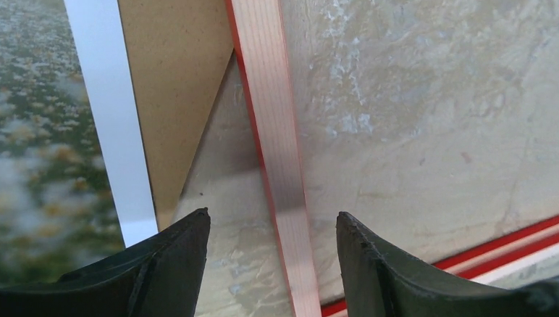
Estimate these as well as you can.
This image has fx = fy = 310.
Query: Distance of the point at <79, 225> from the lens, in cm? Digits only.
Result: 15
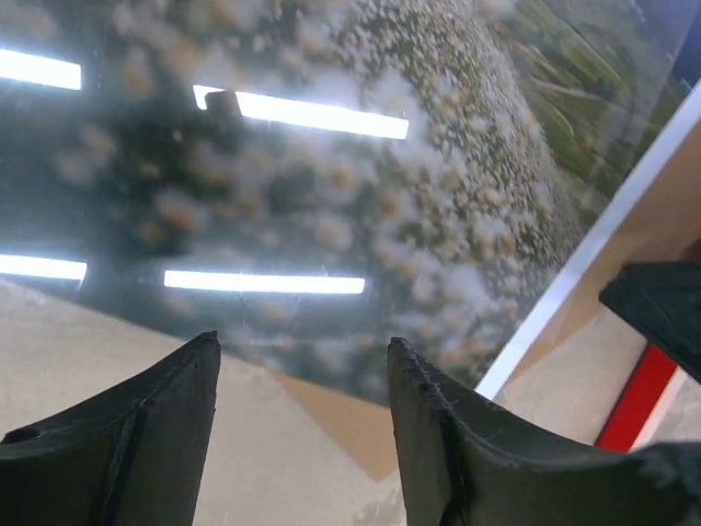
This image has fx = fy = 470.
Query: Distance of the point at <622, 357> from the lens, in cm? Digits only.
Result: 32
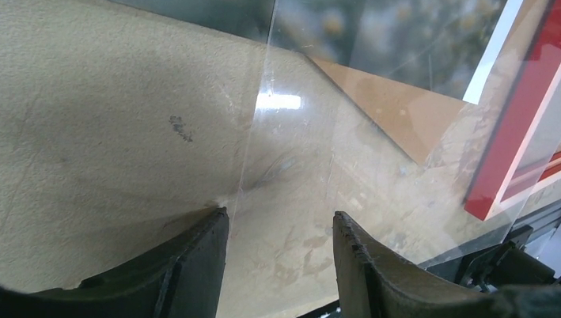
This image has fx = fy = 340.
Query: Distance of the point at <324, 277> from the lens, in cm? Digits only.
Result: 23
